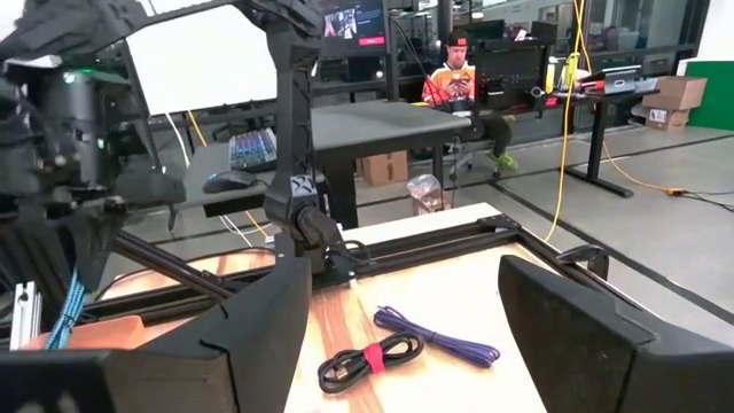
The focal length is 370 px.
From where the picture was taken, the spot at <177, 102> is about 2.64 metres away.
distance from the spot at <571, 216> to the spot at <85, 294> is roughly 2.66 metres
Between the spot at <535, 70> and the spot at <571, 216>, the one that comes first in depth is the spot at <535, 70>.
From the spot at <177, 102> to the spot at <535, 70> it is 2.38 metres.
Going straight from the spot at <190, 30> to the spot at <553, 230> covers 2.70 metres.
Comparing the spot at <553, 230> and the spot at <463, 75>, the smaller distance from the camera belongs to the spot at <553, 230>.
From where the picture was taken, the spot at <190, 30> is about 2.48 metres away.
The spot at <85, 294> is at a depth of 0.33 metres.
